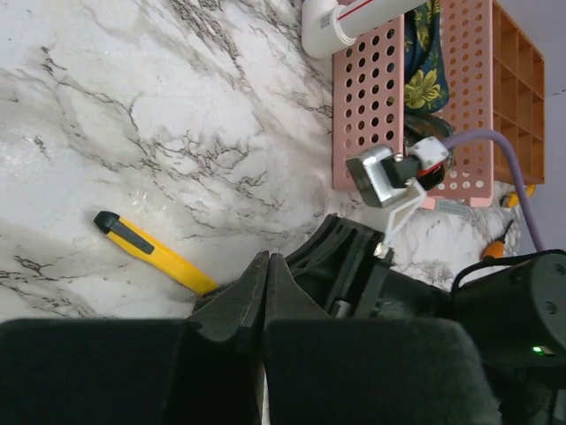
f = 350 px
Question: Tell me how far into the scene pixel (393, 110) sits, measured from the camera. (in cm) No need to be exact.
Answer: Depth: 29 centimetres.

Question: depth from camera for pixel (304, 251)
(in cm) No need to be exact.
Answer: About 25 centimetres.

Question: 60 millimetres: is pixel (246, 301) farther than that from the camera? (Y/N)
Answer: Y

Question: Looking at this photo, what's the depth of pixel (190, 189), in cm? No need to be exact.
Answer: 26 centimetres, roughly.

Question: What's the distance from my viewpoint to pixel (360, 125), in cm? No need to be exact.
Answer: It's about 33 centimetres away.

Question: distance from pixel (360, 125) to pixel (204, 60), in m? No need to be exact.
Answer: Around 0.15 metres.

